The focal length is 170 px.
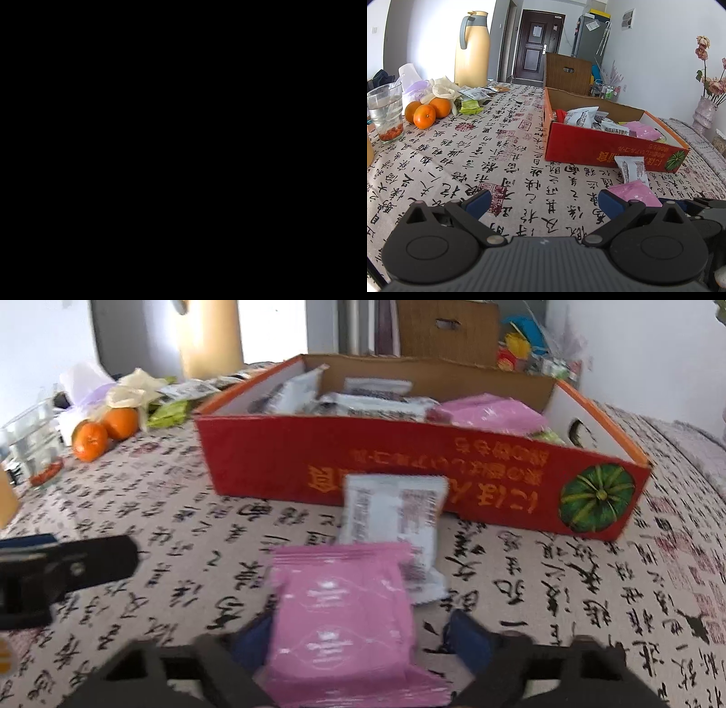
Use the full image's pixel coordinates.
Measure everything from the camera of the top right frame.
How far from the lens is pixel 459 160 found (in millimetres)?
235

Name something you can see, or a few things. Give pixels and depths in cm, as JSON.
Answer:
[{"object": "tablecloth", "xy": [479, 157], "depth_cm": 25.1}]

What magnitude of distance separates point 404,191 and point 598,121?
1.093 ft

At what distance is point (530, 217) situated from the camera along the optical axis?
180mm

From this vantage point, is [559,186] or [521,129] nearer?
[559,186]

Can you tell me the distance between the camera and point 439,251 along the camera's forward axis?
44 millimetres

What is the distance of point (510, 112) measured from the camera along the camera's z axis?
416mm

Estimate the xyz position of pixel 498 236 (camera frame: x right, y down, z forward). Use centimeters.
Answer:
(-1.9, 3.6, 6.1)

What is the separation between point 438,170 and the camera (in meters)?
0.205

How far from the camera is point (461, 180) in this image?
20.3 centimetres

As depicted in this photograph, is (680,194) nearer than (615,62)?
Yes

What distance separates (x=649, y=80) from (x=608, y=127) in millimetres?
1529

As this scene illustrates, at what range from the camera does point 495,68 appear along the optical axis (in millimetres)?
2901

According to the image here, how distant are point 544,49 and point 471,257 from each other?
4944mm

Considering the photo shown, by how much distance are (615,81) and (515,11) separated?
2.958 metres

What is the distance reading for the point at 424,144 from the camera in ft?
0.813

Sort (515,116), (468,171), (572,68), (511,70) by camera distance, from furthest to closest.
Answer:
(511,70) > (572,68) > (515,116) > (468,171)

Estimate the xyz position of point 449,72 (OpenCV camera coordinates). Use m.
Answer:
(-1.695, -1.357, 2.370)
